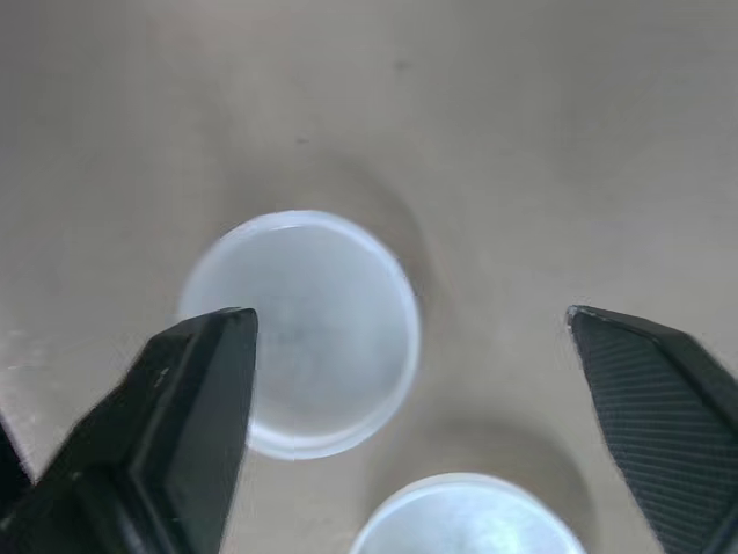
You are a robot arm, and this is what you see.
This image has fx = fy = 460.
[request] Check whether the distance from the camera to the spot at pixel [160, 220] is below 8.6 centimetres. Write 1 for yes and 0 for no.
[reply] 0
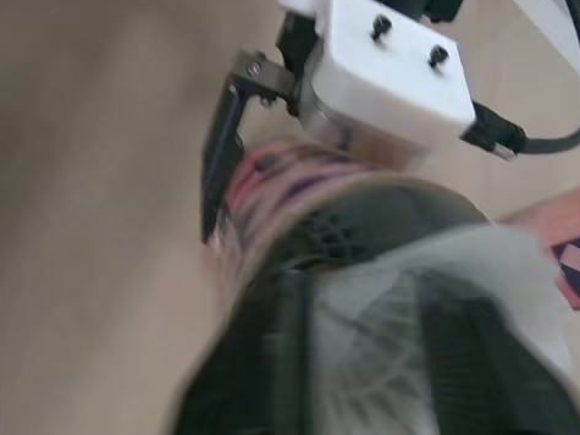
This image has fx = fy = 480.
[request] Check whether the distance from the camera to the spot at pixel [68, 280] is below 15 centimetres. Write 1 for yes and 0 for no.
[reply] 0
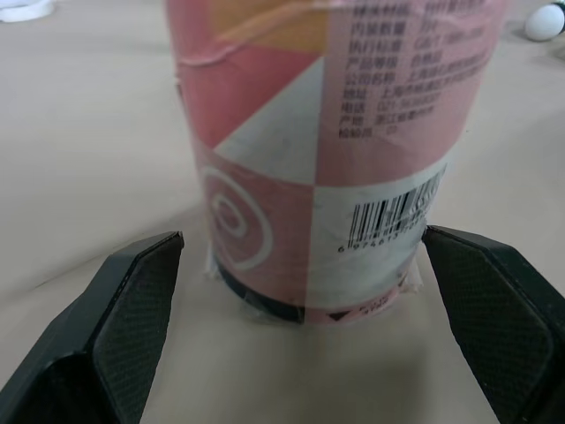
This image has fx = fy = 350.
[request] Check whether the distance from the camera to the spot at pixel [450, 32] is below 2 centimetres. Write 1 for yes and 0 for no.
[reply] 0
